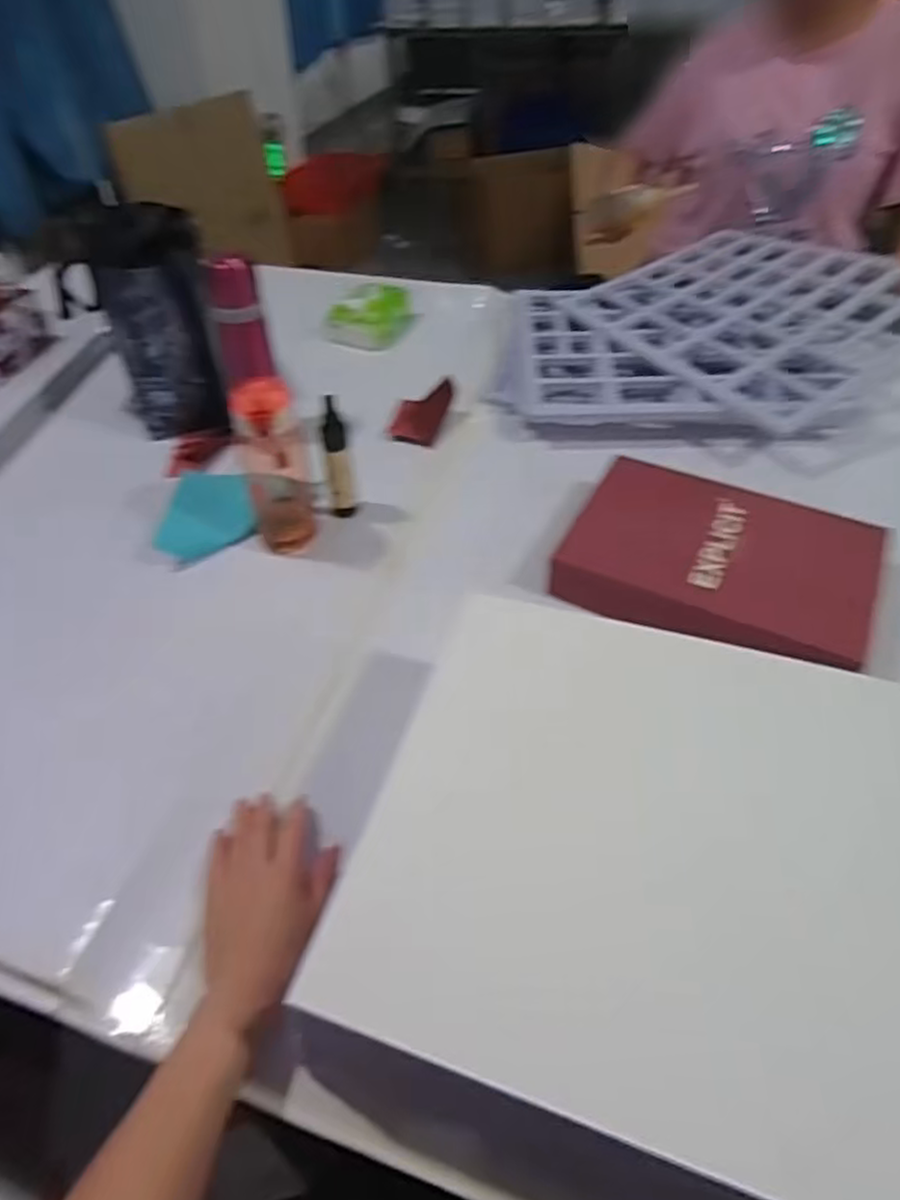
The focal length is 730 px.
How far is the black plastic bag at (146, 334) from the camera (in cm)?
99.0
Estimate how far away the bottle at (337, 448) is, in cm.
84.1
